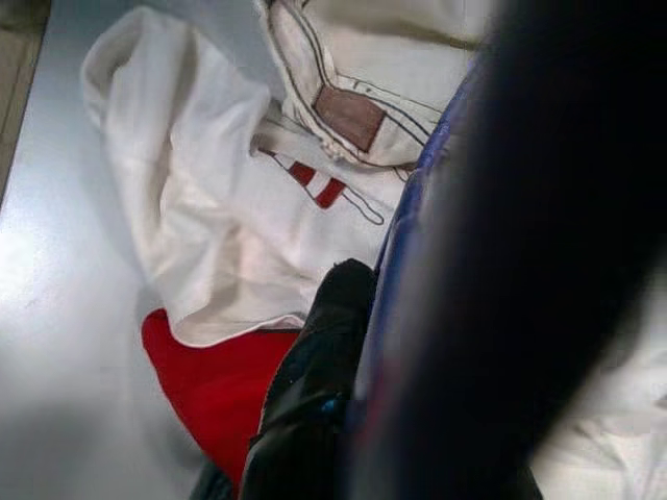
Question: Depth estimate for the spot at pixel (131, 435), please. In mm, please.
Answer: 220 mm

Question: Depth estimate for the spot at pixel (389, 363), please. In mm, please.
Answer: 72 mm

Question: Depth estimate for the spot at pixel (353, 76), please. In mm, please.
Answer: 203 mm

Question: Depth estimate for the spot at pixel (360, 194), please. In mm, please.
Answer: 214 mm

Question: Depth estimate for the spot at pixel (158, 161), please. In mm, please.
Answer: 211 mm

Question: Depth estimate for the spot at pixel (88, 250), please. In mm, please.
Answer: 217 mm

